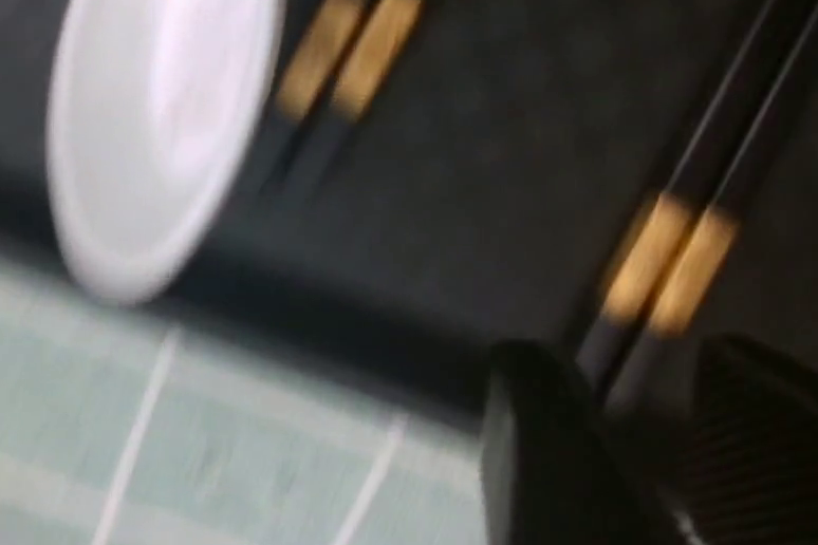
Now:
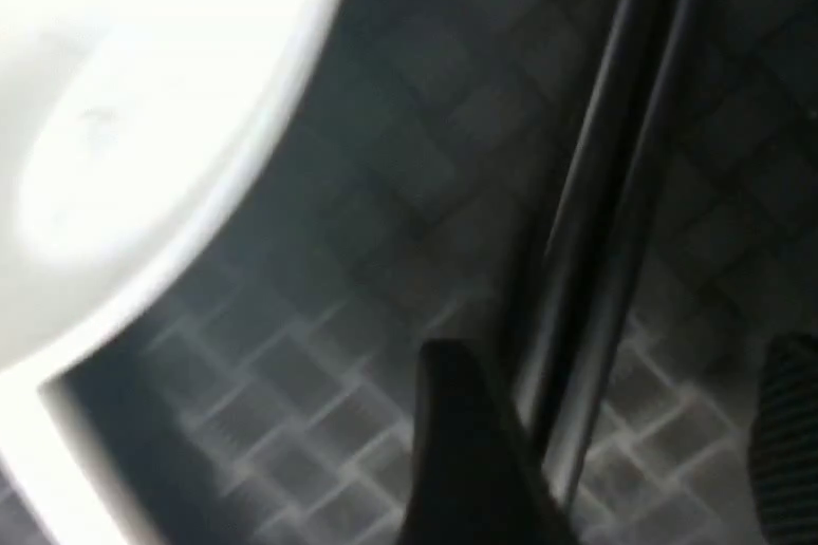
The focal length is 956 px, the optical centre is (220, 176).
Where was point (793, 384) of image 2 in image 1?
on the gripper
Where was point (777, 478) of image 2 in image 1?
on the gripper
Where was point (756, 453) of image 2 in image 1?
on the gripper
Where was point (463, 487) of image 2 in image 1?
on the gripper
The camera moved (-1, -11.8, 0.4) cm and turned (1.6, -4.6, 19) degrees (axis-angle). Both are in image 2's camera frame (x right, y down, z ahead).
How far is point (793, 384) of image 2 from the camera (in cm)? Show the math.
Same point in image 1: it moves with the camera, so can't triangulate
Estimated depth ≈ 11.1 cm
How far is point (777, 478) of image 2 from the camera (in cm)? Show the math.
Same point in image 1: it moves with the camera, so can't triangulate
Estimated depth ≈ 11.4 cm
